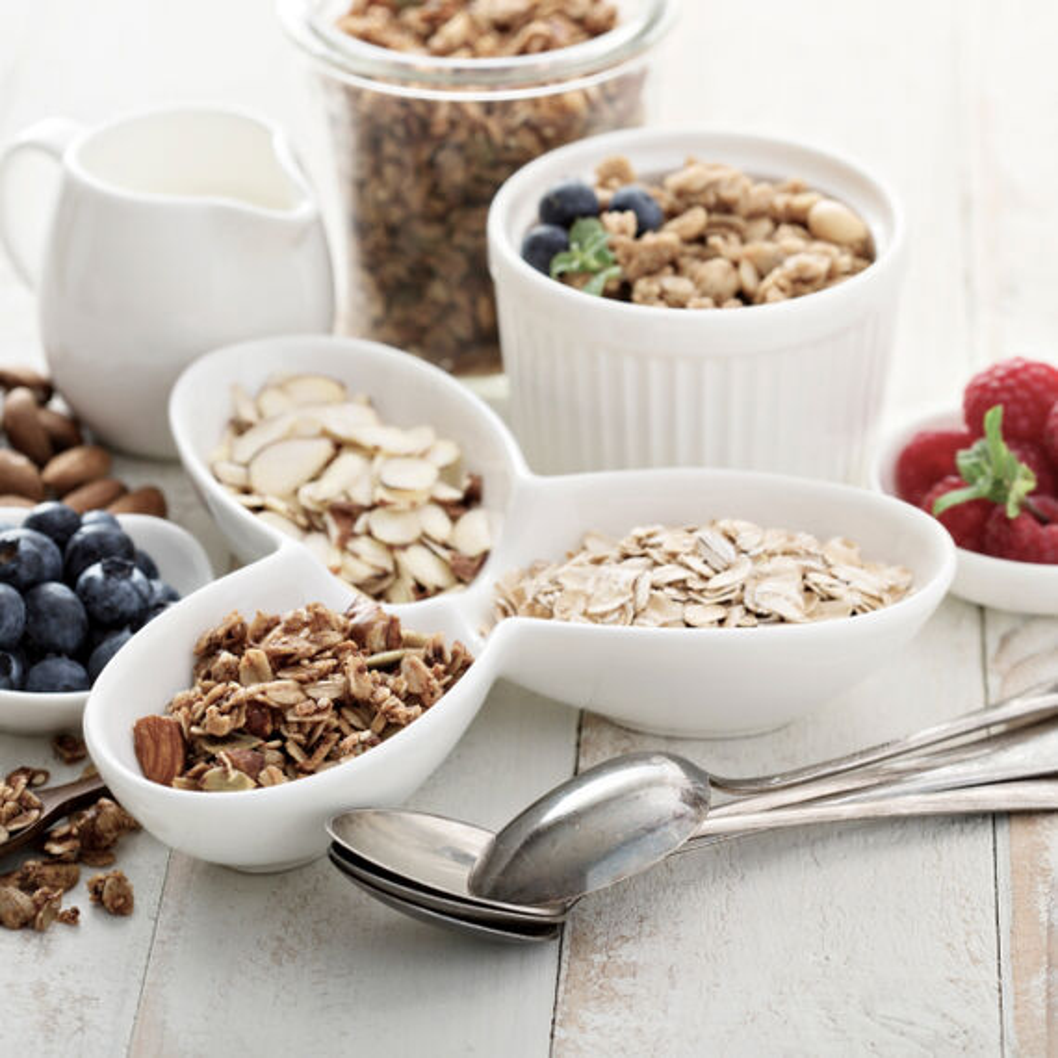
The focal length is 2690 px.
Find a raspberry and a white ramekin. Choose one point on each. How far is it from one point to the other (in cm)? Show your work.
Raspberry: at (927, 461), depth ≈ 59.2 cm
White ramekin: at (696, 353), depth ≈ 57.2 cm
Offset in the image plane ≈ 5.7 cm
Depth offset = 59.2 - 57.2 = 2.0 cm
Distance = sqrt(offset in the image plane^2 + depth offset^2) = sqrt(5.7^2 + 2.0^2) = 6.0 cm
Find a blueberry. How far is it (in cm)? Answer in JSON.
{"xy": [114, 593], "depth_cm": 54.4}
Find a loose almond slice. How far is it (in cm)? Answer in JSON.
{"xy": [288, 464], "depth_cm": 58.0}
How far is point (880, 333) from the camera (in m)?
0.587
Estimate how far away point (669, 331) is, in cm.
57.0
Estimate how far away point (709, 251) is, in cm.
59.0
